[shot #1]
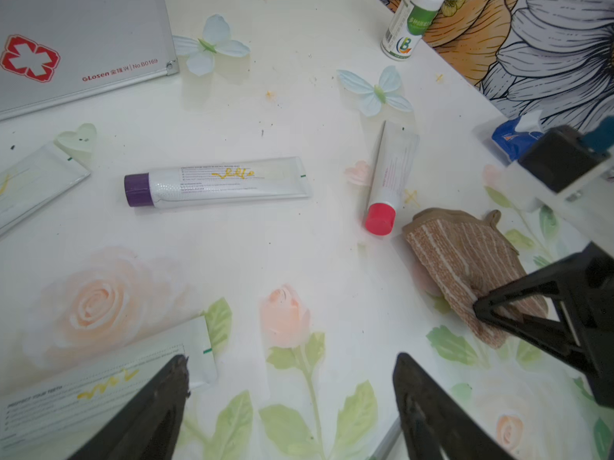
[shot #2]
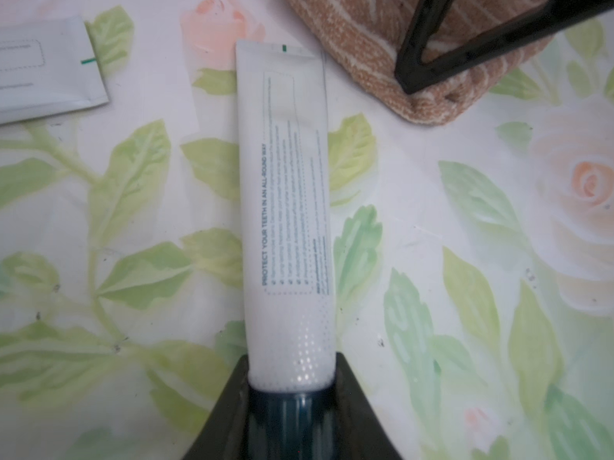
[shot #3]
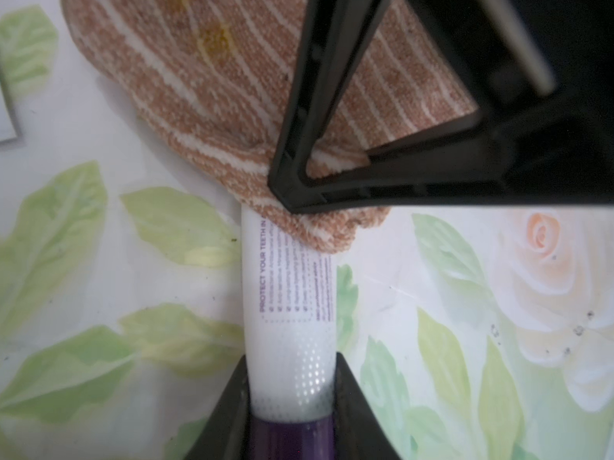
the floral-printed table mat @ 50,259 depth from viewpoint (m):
0.08
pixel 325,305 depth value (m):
0.09
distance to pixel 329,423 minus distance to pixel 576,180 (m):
0.03
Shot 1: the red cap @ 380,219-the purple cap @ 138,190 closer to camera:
purple cap
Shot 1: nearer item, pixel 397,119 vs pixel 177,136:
pixel 177,136
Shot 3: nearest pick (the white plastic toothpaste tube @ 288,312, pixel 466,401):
white plastic toothpaste tube @ 288,312
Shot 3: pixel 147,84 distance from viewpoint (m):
0.08
